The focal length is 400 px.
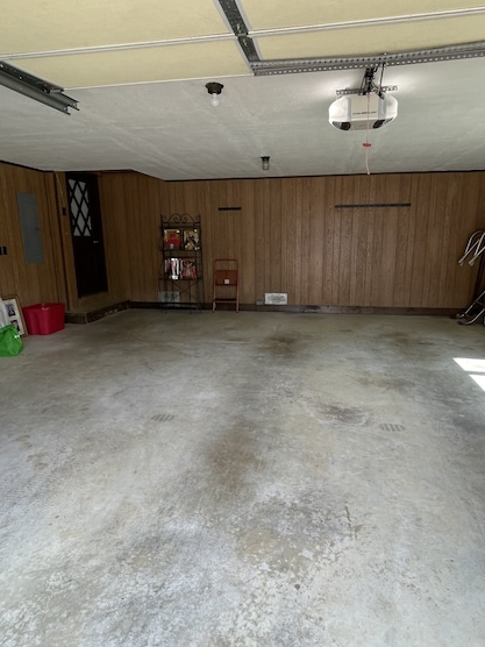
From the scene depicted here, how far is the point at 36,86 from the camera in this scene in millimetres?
2762

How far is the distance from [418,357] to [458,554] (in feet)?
9.98

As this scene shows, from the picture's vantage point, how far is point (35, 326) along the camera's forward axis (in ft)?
19.1

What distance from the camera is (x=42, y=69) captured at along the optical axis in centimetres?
248

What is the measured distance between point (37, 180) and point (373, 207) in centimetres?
533

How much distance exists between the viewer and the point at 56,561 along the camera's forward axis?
175cm

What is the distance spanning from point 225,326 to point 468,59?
4.50 m

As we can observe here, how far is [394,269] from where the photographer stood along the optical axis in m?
6.88

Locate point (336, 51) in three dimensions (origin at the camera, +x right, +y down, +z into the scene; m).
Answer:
(0.52, -1.49, 2.22)

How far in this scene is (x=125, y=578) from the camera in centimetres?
164

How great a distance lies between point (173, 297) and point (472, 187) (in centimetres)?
548

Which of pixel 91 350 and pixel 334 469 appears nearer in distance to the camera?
pixel 334 469

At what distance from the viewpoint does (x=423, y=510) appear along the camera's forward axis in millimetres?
2000

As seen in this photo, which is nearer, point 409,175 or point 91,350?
point 91,350

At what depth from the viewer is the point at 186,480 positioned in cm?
231

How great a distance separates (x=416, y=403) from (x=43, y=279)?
5.62m

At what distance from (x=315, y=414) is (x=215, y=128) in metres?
2.81

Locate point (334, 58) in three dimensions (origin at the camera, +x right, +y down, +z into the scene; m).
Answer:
(0.53, -1.51, 2.31)

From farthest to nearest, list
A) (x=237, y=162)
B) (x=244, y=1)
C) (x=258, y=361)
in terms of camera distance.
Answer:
(x=237, y=162) → (x=258, y=361) → (x=244, y=1)

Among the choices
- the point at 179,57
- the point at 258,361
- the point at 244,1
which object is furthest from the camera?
the point at 258,361

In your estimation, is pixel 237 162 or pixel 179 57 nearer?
pixel 179 57

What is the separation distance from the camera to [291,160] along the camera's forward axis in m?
5.47

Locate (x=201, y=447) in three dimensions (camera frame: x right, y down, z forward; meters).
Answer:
(-0.27, 0.83, 2.66)
